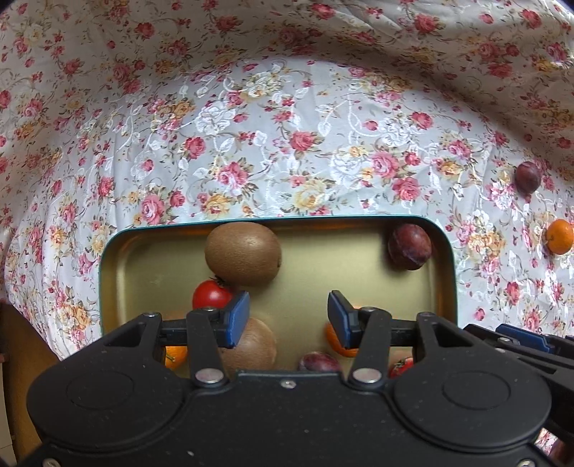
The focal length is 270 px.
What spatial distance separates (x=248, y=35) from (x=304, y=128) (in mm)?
162

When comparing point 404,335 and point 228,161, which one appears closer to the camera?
point 404,335

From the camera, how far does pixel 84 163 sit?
26.0 cm

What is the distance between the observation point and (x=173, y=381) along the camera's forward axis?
54 millimetres

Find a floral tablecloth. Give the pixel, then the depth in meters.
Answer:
(287,143), 0.250 meters

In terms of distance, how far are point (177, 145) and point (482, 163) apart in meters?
0.339

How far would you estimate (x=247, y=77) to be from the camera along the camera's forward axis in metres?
0.269

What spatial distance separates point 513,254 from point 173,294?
14.08 inches

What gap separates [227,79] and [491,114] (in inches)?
13.50

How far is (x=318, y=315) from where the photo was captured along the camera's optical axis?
220mm

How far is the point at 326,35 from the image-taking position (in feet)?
0.839

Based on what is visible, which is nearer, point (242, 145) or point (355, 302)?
point (355, 302)

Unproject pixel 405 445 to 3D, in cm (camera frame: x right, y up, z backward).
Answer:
(2.3, -4.2, -3.7)

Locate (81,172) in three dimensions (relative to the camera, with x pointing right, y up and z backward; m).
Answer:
(-0.264, 0.078, -0.257)

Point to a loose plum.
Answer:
(527,176)

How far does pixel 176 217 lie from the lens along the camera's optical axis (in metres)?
0.239

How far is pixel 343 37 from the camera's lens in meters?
0.249

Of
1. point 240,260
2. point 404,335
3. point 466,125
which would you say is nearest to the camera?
point 404,335

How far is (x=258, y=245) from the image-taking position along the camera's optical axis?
18.7cm

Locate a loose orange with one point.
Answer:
(559, 236)
